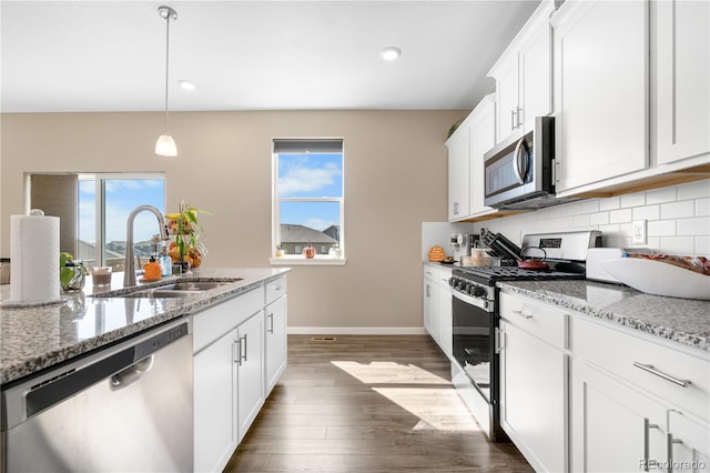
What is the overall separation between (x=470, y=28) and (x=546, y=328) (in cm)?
222

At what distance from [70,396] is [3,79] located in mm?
4218

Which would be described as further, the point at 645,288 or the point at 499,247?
the point at 499,247

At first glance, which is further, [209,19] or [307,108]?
[307,108]

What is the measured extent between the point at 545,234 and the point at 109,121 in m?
4.90

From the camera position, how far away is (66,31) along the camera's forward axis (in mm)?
2496

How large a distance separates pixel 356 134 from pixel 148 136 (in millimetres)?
2561

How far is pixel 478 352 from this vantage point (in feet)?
6.42

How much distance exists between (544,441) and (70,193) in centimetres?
537

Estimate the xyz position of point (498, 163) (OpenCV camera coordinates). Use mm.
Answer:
(1033, -522, 2352)

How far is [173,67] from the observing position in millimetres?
2977

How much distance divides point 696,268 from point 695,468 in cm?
75

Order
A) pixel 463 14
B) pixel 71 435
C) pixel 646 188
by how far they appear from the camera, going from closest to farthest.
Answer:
pixel 71 435 < pixel 646 188 < pixel 463 14

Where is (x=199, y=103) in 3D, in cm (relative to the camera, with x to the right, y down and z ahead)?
(-179, -152, 376)

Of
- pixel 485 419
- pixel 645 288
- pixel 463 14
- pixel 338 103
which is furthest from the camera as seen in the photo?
pixel 338 103

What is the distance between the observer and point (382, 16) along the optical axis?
2316mm

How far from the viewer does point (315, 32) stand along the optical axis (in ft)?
8.18

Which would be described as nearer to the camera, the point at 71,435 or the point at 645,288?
the point at 71,435

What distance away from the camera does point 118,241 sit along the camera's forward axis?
4.14 metres

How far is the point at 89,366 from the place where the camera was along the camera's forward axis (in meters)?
0.74

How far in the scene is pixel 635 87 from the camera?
4.17 ft

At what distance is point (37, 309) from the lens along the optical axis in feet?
3.45

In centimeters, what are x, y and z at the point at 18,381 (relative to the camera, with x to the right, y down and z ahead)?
(-61, 26, 60)
